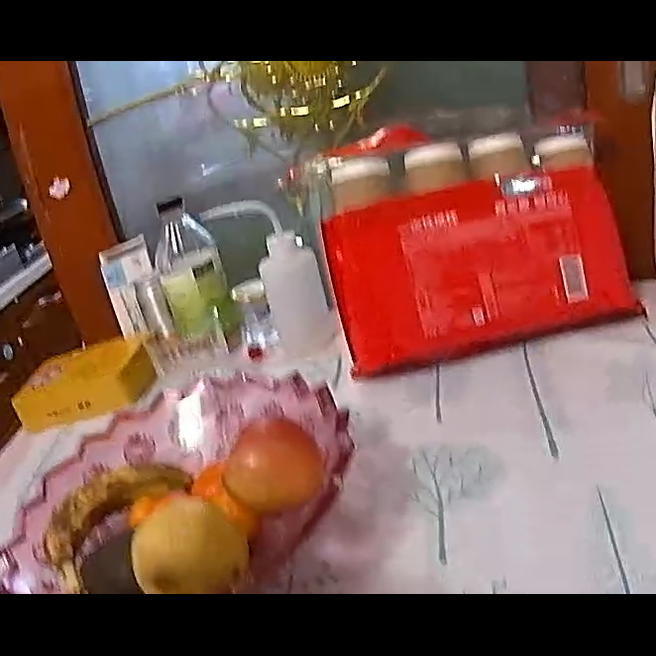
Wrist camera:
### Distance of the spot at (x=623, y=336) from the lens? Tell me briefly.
Around 546 mm.

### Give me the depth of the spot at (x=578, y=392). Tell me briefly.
Looks like 479 mm.

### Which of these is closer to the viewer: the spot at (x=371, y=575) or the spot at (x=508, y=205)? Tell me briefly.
the spot at (x=371, y=575)

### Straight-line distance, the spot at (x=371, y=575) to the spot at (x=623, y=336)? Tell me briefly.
357 mm

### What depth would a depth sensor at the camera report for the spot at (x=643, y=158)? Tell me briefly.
About 612 mm.

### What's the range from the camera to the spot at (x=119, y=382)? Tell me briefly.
Somewhere near 666 mm.

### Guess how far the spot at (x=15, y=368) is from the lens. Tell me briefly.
Maybe 1637 mm.

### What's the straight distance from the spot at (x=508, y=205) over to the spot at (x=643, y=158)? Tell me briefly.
Best guess: 214 mm.

